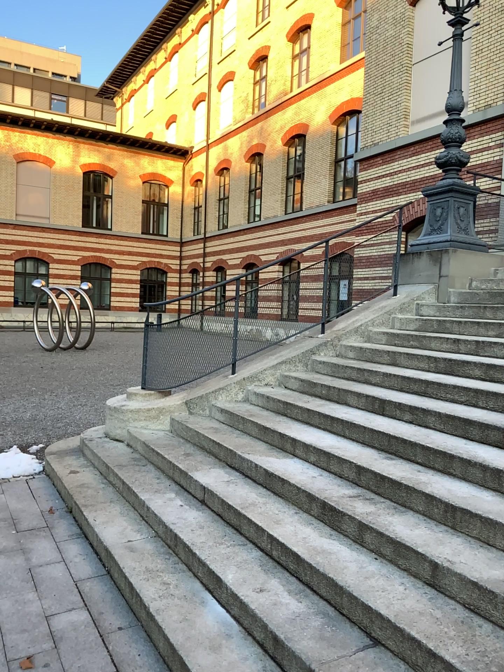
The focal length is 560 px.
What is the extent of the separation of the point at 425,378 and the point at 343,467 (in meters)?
1.16

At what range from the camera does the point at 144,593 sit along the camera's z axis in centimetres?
285

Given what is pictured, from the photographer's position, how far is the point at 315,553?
107 inches

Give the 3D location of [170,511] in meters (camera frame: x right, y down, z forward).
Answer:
(-0.52, 1.19, 3.60)

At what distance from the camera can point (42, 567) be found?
3.42 metres

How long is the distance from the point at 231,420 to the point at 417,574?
2529mm

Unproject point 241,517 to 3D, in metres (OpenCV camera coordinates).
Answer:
(-0.06, 1.12, 3.31)

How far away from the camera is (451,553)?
8.05 feet

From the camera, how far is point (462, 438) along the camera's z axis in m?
3.37

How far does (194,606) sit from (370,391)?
2.19 meters

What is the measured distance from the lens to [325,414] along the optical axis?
171 inches

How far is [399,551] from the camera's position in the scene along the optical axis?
2627 mm

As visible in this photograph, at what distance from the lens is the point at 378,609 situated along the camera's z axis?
2.29m

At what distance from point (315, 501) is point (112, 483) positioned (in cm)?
190

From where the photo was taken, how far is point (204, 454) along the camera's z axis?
14.6ft

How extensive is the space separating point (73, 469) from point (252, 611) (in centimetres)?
292

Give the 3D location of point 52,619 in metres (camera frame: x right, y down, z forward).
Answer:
(-1.03, 1.50, 2.88)
